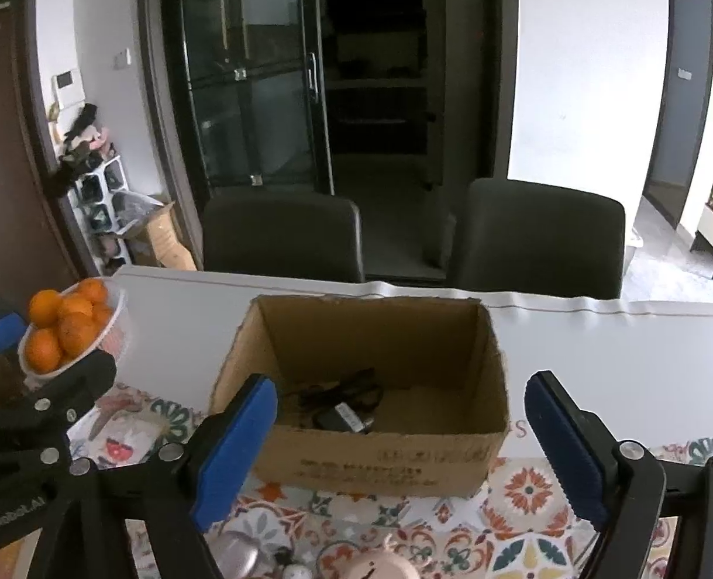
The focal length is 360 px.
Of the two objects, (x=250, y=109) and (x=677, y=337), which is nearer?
(x=677, y=337)

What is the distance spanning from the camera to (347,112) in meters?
2.897

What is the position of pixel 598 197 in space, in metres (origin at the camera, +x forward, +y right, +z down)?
(0.609, 0.498, -0.190)

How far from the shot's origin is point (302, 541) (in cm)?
29.7

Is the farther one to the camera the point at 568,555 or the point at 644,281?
the point at 644,281

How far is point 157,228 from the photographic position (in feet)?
5.236

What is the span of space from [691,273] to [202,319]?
2.645 m

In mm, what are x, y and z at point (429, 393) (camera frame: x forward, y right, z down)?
(414, 85, 126)

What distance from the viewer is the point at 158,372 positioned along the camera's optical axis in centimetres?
49.4

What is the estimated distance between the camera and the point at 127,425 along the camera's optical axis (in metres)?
0.357

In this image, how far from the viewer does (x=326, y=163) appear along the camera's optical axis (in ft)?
4.797

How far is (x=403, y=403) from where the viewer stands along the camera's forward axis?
0.410 metres

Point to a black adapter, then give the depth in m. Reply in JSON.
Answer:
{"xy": [344, 417], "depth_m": 0.369}

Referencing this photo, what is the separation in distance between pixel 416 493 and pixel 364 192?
2539 mm

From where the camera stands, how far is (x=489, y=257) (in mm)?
710

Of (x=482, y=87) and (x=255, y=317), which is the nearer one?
(x=255, y=317)

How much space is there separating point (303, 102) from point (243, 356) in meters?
1.299

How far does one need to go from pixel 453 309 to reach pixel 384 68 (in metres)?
2.931
